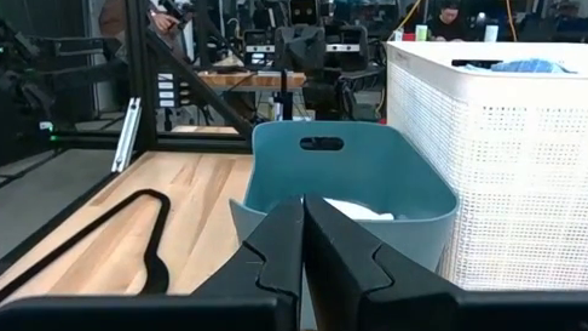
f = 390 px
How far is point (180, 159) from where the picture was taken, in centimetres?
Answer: ~73 centimetres
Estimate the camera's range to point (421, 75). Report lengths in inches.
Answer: ~16 inches
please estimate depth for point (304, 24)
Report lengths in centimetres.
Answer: ~57 centimetres
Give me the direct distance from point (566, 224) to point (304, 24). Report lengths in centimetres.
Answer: ~40 centimetres
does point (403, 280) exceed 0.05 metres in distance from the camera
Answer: Yes
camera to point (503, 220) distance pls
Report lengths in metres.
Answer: ~0.34 metres
